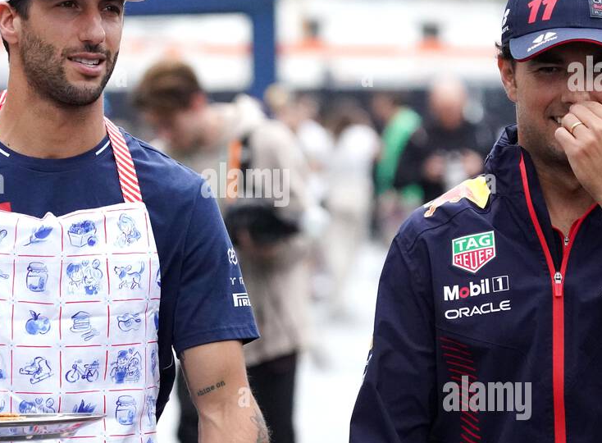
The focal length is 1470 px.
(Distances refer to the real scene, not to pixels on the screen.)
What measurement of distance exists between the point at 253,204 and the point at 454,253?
3029 millimetres

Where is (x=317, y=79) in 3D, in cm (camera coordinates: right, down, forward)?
(34, -287, 2987)

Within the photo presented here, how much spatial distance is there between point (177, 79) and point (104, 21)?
3118 mm

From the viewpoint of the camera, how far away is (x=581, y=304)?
2.62 meters

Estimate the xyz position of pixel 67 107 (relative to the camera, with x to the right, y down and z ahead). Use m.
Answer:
(-0.44, -0.21, 2.75)

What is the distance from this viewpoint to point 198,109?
588 cm

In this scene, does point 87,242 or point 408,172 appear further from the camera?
point 408,172

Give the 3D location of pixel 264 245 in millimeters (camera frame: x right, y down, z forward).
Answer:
(-143, 95, 5776)

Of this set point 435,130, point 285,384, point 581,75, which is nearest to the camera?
point 581,75

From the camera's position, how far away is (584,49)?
105 inches

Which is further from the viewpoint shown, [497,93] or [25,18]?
[497,93]

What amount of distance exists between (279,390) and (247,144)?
98cm

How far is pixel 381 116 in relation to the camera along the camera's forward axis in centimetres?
1866

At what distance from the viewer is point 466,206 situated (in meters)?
2.78

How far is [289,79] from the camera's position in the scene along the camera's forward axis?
29610mm

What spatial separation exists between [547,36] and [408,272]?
50cm

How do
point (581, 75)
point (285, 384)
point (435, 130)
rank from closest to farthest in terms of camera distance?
point (581, 75) < point (285, 384) < point (435, 130)

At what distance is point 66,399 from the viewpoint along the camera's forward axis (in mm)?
2671

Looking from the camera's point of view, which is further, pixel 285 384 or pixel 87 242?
pixel 285 384

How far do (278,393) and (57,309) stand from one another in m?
3.01

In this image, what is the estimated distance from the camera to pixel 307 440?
8397 millimetres

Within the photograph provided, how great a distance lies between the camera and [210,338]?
2.77 metres

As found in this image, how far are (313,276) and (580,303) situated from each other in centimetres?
1370
